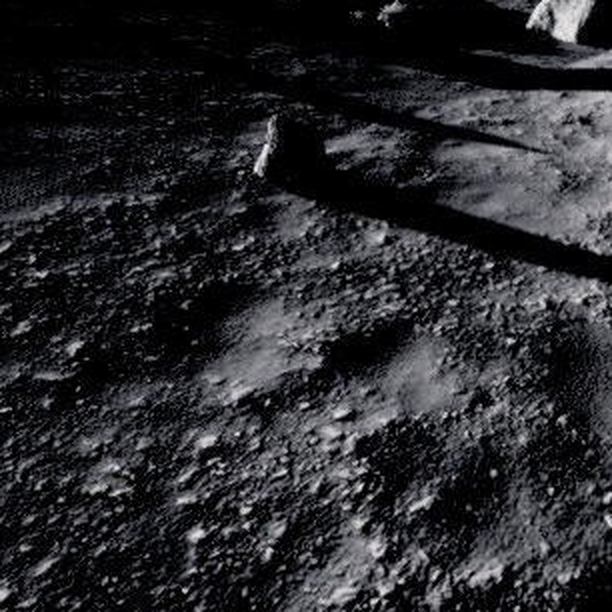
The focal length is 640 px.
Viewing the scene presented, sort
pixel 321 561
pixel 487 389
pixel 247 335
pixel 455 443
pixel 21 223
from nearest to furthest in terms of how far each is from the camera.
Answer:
pixel 321 561 < pixel 455 443 < pixel 487 389 < pixel 247 335 < pixel 21 223

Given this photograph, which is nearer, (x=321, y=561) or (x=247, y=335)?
(x=321, y=561)

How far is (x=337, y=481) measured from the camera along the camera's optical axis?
2.80 meters

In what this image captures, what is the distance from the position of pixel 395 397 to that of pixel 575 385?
1000 mm

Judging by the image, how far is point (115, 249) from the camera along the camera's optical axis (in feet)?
15.2

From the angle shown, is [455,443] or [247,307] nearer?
[455,443]

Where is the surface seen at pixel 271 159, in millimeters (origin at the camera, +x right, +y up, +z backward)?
(-282, 1248, -5720)

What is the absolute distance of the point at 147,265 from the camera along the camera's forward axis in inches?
176

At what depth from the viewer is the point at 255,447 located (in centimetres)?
299

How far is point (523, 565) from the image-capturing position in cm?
239

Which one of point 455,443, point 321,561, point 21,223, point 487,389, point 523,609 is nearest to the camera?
point 523,609

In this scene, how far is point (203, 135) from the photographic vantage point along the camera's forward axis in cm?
690

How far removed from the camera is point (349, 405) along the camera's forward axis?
128 inches

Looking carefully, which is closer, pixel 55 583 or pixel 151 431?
pixel 55 583

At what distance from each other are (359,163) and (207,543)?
4.59 m

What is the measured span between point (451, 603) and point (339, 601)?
0.42 meters

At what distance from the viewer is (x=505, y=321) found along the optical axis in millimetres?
3934

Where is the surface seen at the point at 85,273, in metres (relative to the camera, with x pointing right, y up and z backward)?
(-1.42, 0.19, -4.30)

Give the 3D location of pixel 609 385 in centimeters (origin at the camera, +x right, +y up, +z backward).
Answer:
(166, -44, -336)

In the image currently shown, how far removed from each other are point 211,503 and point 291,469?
388mm

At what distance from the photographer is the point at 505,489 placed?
8.97ft

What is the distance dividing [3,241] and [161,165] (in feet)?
6.16

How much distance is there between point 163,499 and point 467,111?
714 cm
